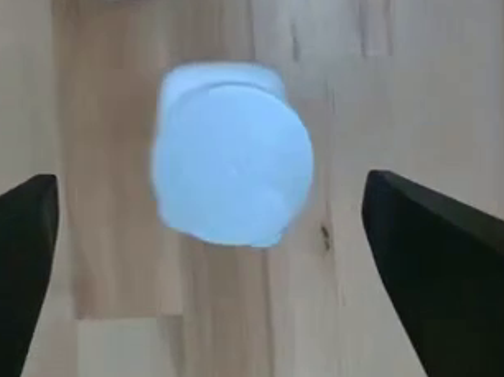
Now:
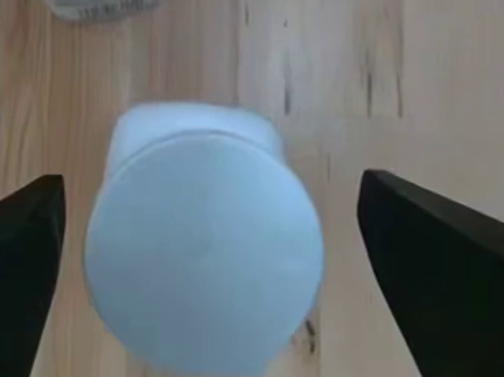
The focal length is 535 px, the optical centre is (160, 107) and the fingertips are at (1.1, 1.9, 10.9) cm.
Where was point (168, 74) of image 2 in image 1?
[197, 36]
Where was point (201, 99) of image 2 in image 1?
[224, 56]
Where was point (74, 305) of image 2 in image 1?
[142, 214]
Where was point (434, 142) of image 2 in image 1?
[419, 73]
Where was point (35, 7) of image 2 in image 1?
out of view
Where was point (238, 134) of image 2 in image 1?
[254, 83]
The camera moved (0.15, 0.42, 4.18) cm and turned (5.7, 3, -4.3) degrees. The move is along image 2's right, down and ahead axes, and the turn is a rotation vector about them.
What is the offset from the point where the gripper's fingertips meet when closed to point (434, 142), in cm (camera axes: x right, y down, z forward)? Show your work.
Same point in image 1: (419, 73)
Lens distortion: small
Without the rotation = (419, 73) rotated by (-5.7, -3, 4.3) degrees = (385, 144)
Disparity in x = 385 − 434 = -49 px
Pixels from centre = 385 − 160 = 225 px
Depth = (focal length × move right − pixels from centre × move ahead) / disparity = (535 × 0.15 − 225 × 4.18) / (-49) = (80.25 − 940.5) / (-49) = -860.25 / (-49) = 17.6 cm
Right of the camera = (x − centre x) × depth / focal length = (434 − 160) × 17.6 / 535 = 9.0 cm
Down from the camera = (y − centre y) × depth / focal length = (142 − 107) × 17.6 / 535 = 1.2 cm
Offset = (right, down, depth) − fingertips = (9.0, 1.2, 17.6) − (1.1, 1.9, 10.9) = (7.9, -0.7, 6.7) cm
Would closing now pinch that exact spot? no
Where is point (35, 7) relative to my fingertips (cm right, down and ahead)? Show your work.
Same point in image 1: out of view, so can't triangulate
Depth ≈ 17.3 cm
Right of the camera = (x − centre x) × depth / focal length = (35 − 160) × 17.3 / 535 = -4.0 cm
Down from the camera = (y − centre y) × depth / focal length = (7 − 107) × 17.3 / 535 = -3.2 cm
Offset = (right, down, depth) − fingertips = (-4.0, -3.2, 17.3) − (1.1, 1.9, 10.9) = (-5.1, -5.1, 6.4) cm
Would closing now pinch that exact spot? no
